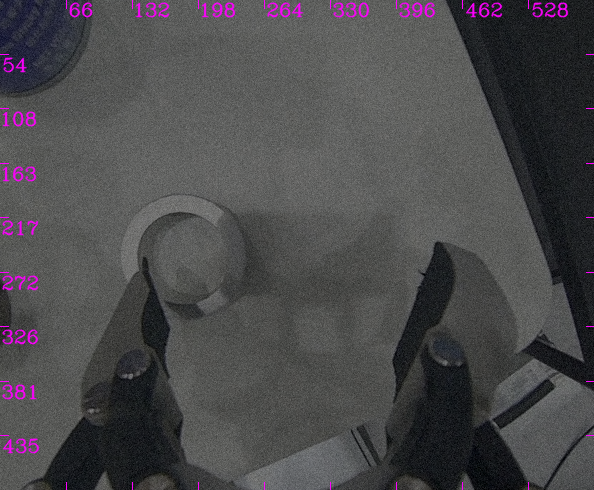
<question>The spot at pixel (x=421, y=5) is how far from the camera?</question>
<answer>14.1 cm</answer>
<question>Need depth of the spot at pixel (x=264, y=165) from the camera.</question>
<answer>14.6 cm</answer>
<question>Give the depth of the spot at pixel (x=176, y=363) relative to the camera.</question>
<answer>15.1 cm</answer>
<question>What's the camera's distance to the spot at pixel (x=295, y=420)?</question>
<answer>15.4 cm</answer>
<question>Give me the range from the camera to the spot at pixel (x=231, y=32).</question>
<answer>14.2 cm</answer>
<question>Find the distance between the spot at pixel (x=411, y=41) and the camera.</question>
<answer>14.2 cm</answer>
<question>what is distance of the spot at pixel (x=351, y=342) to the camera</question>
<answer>15.1 cm</answer>
